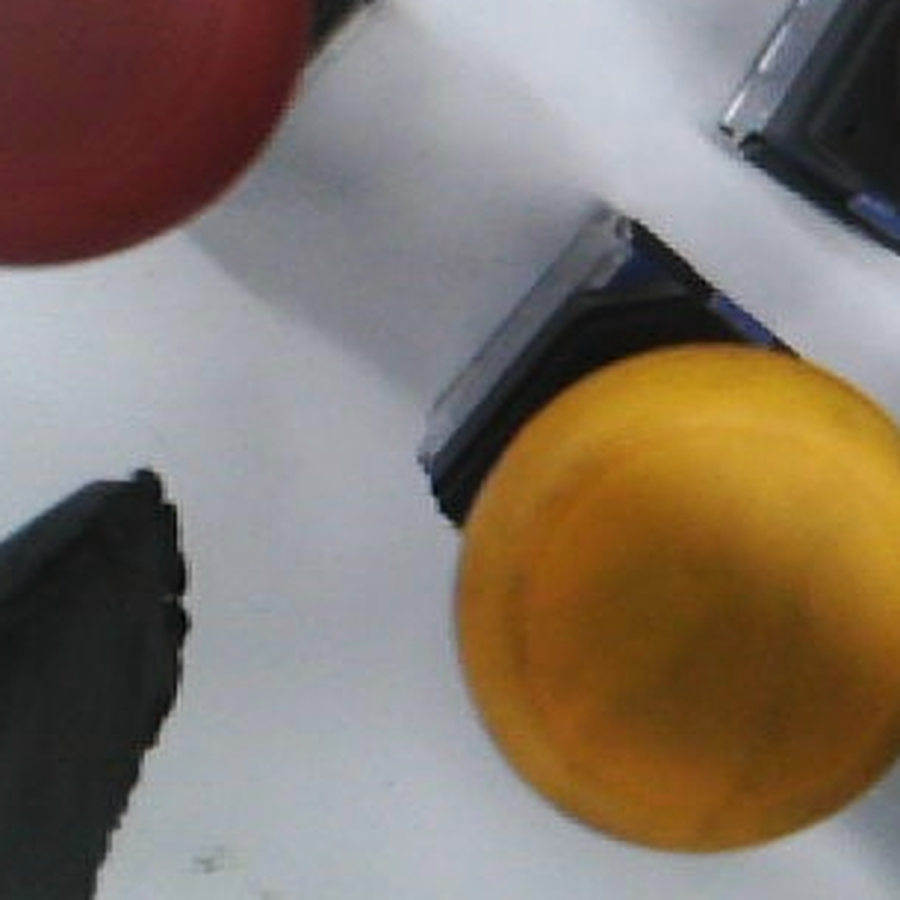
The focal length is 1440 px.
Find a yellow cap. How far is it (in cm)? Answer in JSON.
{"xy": [706, 591], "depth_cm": 10.5}
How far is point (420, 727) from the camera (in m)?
0.18
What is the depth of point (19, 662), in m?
0.09
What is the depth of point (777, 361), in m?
0.11
